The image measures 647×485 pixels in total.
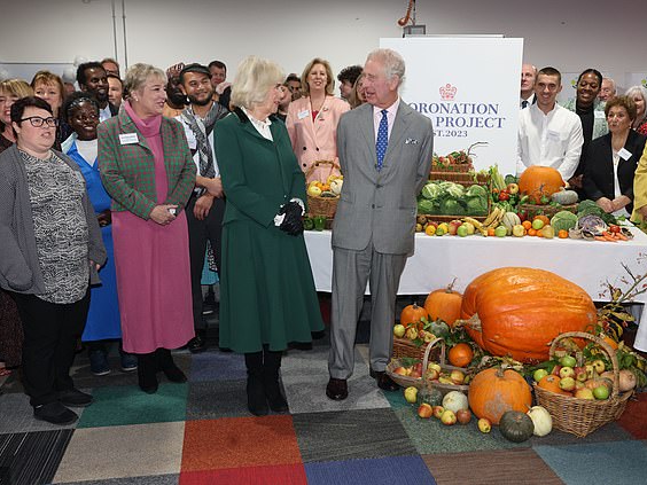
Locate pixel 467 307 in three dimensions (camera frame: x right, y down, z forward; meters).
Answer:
(0.77, 0.35, 3.41)

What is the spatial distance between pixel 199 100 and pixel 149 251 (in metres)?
1.19

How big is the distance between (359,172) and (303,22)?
24.0ft

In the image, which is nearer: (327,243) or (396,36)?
(327,243)

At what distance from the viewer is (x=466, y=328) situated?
3.38 meters

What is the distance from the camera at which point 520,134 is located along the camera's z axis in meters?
4.76

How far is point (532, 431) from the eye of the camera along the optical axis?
2.84 metres

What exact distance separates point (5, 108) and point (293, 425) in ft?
7.25

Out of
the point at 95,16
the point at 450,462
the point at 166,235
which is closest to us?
the point at 450,462

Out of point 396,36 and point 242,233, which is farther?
point 396,36

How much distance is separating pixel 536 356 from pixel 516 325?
8.4 inches

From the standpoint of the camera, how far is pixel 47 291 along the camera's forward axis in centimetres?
282

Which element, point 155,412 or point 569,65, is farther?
point 569,65

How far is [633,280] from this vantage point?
3486 mm

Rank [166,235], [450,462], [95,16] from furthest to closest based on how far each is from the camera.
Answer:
[95,16] → [166,235] → [450,462]

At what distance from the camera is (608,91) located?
6.74 metres

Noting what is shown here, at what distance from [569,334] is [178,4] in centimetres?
823

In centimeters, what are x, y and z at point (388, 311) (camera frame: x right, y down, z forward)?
(33, 35, 324)

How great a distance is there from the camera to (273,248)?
2.94 meters

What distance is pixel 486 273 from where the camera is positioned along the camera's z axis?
3450 mm

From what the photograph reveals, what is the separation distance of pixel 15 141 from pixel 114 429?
1.42 metres

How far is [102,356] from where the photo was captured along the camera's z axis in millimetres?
3669

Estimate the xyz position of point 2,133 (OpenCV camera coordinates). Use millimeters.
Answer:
(-1653, -562, 3287)
